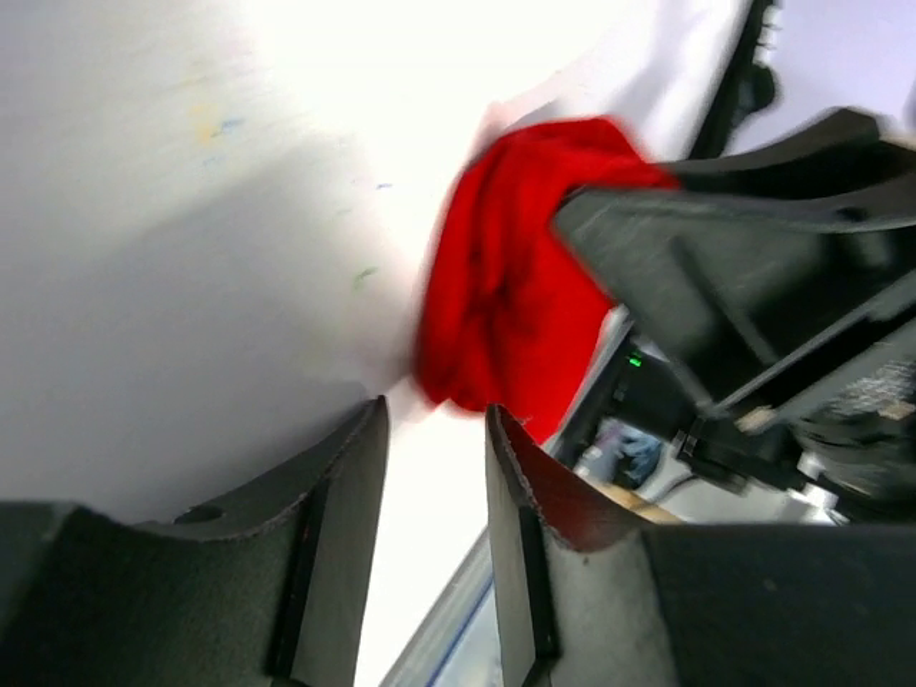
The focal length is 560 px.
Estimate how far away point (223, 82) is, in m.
0.077
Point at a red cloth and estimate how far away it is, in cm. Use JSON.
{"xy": [513, 311], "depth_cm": 15.6}
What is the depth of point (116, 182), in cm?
7.0
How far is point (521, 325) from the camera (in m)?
0.157
